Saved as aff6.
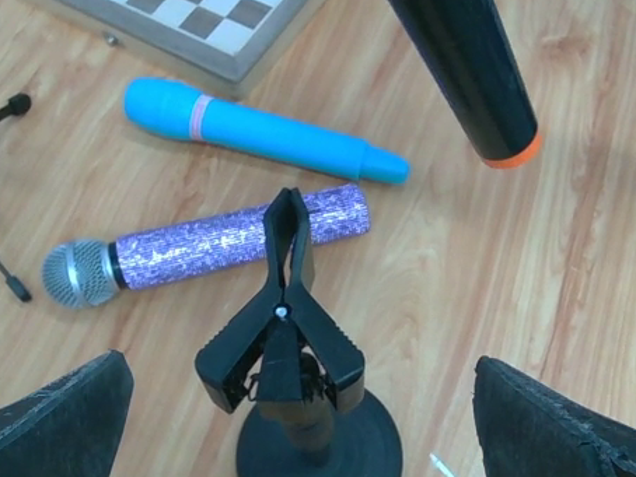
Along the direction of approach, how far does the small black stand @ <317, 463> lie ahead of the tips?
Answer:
approx. 79 mm
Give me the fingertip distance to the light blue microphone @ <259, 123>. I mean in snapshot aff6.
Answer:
approx. 362 mm
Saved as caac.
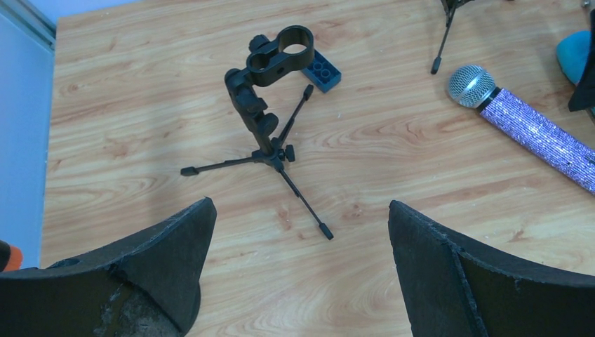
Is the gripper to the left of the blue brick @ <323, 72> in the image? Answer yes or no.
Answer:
yes
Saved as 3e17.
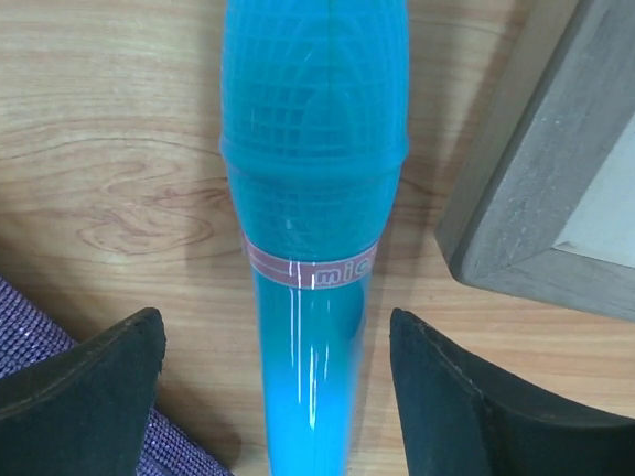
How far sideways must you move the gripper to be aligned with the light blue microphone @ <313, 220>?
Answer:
right by 11 mm
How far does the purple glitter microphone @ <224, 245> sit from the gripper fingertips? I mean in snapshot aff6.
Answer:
approx. 297 mm
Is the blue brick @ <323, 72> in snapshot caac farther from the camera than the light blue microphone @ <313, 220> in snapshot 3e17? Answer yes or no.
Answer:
yes
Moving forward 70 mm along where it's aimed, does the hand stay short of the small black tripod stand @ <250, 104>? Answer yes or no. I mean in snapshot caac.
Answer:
yes
